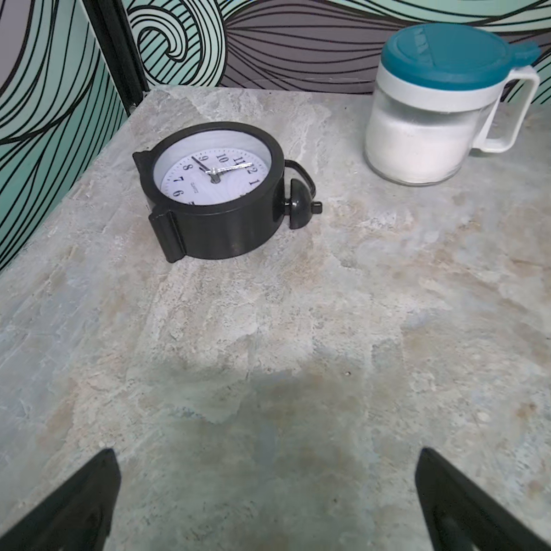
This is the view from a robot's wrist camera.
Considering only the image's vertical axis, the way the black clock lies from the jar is down.
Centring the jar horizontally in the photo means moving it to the left.
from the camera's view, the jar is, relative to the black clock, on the right.
